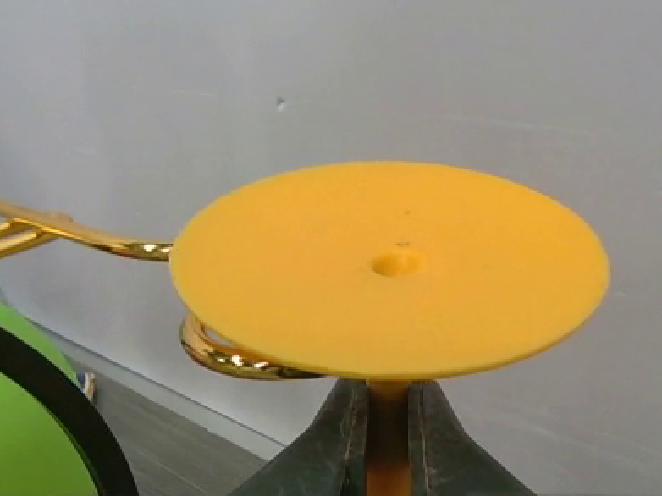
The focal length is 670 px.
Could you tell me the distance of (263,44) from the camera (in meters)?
0.331

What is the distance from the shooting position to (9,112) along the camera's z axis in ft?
1.763

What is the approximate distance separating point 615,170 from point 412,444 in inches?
6.82

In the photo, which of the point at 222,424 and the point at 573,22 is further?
the point at 222,424

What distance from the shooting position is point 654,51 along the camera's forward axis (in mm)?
212

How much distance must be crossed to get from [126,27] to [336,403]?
33.5cm

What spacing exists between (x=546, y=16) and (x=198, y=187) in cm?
24.0

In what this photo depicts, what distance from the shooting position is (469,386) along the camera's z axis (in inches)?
12.84

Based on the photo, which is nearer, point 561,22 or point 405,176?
point 405,176

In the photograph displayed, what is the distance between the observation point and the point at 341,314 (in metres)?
0.100

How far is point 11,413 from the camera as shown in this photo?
0.265 meters

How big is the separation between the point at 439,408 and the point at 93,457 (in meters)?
0.132

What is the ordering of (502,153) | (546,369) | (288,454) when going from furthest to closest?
(546,369)
(502,153)
(288,454)

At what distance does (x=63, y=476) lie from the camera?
0.925ft

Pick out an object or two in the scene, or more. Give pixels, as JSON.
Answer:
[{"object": "orange wine glass", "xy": [391, 268]}]

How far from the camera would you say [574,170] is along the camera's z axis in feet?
0.806

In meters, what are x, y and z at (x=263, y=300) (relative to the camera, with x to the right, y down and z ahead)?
(-0.010, 0.008, 0.103)

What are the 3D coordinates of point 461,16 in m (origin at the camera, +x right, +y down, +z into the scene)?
(0.049, -0.087, 0.255)
